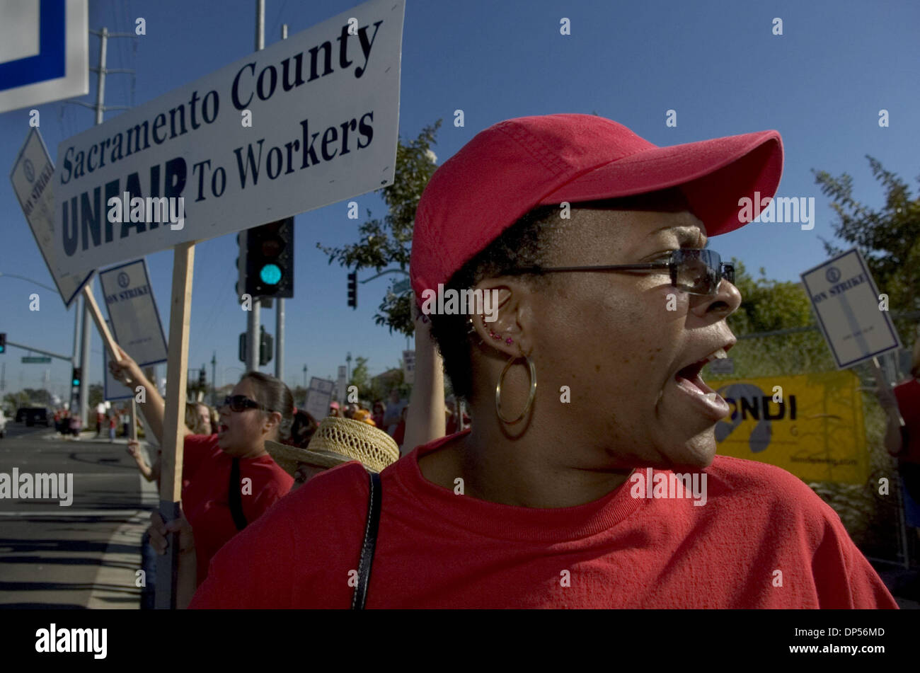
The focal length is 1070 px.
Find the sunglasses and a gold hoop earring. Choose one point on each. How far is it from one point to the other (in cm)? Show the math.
Sunglasses: pixel (678, 267), depth: about 72.4 cm
Gold hoop earring: pixel (529, 393), depth: about 75.0 cm
Difference in the image plane: about 13.1 cm
Depth difference = 75.0 - 72.4 = 2.6 cm
Total distance = sqrt(difference in the image plane^2 + depth difference^2) = sqrt(13.1^2 + 2.6^2) = 13.4 cm
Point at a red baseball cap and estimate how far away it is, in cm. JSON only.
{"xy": [575, 177], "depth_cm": 72.0}
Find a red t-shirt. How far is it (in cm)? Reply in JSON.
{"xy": [549, 548], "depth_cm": 72.4}
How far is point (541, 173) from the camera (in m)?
0.72
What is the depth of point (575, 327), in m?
0.73
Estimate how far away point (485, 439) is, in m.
0.79
